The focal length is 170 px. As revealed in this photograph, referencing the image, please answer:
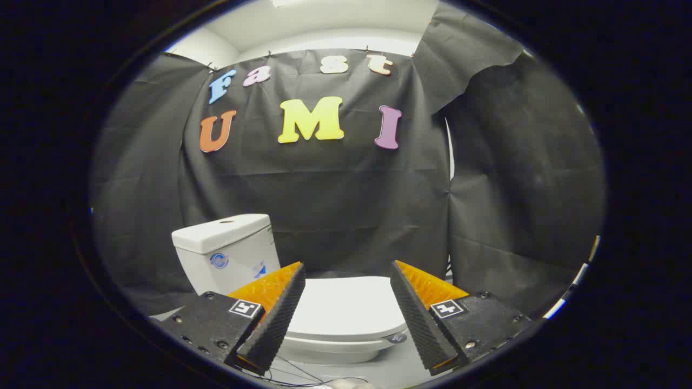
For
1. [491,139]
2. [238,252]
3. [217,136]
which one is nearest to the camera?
[238,252]

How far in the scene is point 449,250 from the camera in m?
0.931

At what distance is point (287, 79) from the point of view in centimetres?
84.5

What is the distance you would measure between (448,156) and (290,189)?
0.983 m

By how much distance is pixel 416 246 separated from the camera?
1022 millimetres

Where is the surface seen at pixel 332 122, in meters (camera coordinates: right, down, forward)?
(-0.109, -0.489, 0.919)

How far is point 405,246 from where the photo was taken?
1054 millimetres

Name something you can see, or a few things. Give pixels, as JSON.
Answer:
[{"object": "thin dark cable", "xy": [303, 376]}]

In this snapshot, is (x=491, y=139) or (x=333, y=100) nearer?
(x=491, y=139)

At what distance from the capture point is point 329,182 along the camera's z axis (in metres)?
1.004

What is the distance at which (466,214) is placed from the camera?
0.811 metres

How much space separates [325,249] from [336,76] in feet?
4.335

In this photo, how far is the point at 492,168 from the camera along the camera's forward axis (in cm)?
61.1

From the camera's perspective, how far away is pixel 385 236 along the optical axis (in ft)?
3.529

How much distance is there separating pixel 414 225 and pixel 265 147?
3.502 feet

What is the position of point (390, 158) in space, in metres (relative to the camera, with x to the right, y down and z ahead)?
(0.235, -0.268, 1.010)

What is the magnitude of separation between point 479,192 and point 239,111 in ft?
5.117

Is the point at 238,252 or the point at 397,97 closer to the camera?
the point at 238,252
